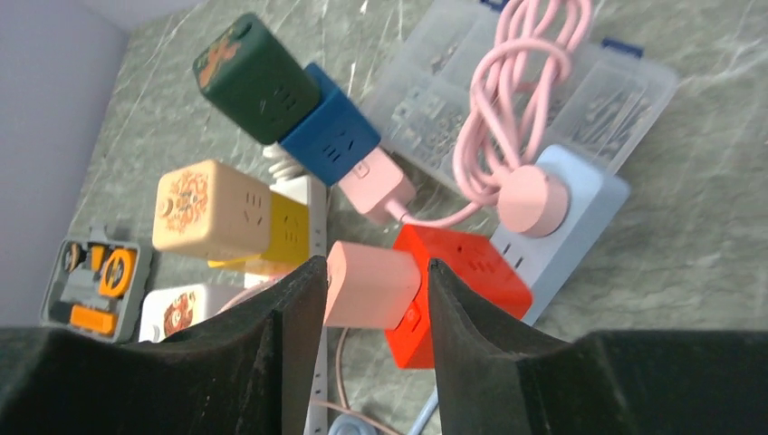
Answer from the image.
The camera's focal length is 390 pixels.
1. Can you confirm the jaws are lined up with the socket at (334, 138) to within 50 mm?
No.
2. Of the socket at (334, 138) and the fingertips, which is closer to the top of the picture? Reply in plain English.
The socket at (334, 138) is nearer the top of the picture than the fingertips.
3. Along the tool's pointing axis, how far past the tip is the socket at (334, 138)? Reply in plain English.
147 mm forward.
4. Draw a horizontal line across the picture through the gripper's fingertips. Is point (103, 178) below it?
No.
